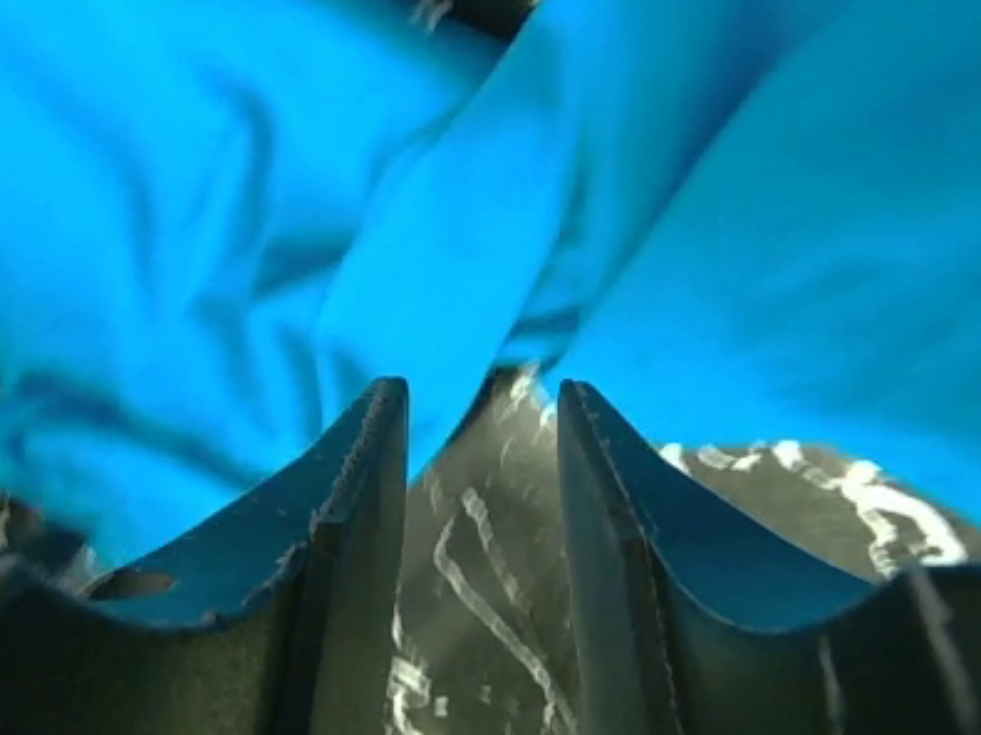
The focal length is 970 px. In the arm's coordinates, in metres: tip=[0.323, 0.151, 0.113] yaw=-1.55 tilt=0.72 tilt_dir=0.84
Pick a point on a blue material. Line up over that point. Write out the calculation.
Blue material: pixel (868, 152)
Spot straight below the gripper: (618, 297)
Error right in the image ≈ 0.040 m
Error up in the image ≈ 0.031 m
Image right, in the arm's axes = (cos(yaw), sin(yaw)) = (cos(-1.55), sin(-1.55)) = (0.021, -1.000)
Image up, in the arm's axes = (-sin(yaw), cos(yaw)) = (1.000, 0.021)
Move = error right · image right + error up · image up = 0.040 · (0.021, -1.000) + 0.031 · (1.000, 0.021) = (0.032, -0.039) m
Target = tip + move = (0.323, 0.151) + (0.032, -0.039) = (0.355, 0.112) m
Distance to move = √(0.032² + (-0.039)²) = 0.050 m
Lined up to begin with (within 0.02 m)? 0.050 ≥ 0.02, so no
